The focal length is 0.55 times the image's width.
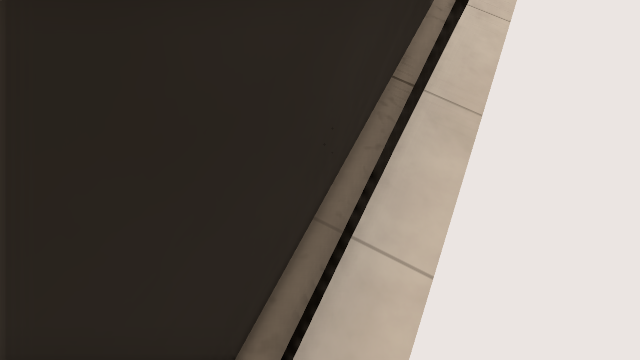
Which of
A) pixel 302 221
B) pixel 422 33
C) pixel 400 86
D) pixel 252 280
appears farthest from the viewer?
pixel 422 33

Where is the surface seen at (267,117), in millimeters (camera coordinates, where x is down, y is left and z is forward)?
(-32, 27, 183)

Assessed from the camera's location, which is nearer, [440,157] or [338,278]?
[338,278]

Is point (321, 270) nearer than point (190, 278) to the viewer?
No

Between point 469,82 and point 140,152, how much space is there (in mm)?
974

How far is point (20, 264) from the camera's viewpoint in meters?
0.08

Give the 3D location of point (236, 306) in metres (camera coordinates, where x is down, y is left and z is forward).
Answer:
(0.121, 0.080, 0.344)

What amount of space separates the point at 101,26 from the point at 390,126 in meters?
0.78

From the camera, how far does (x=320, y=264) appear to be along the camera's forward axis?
2.049 feet

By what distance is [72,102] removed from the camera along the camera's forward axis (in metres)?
0.07

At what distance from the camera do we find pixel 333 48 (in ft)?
0.80

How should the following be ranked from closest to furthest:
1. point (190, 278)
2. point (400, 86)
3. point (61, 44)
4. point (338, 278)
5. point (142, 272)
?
point (61, 44) < point (142, 272) < point (190, 278) < point (338, 278) < point (400, 86)

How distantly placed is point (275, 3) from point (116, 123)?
0.256 feet

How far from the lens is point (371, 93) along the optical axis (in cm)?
62.1

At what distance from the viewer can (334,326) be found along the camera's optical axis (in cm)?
57.5

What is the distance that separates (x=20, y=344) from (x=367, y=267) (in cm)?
57.8

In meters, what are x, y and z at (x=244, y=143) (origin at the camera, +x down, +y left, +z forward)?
(-0.017, 0.036, 0.170)

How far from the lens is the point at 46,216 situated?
7.9 centimetres

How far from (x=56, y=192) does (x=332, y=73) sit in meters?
0.22

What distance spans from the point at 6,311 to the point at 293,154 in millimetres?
208

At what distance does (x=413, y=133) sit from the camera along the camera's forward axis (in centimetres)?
81.4

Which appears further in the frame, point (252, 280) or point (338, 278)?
point (338, 278)

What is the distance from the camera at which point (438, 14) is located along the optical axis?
3.534 feet
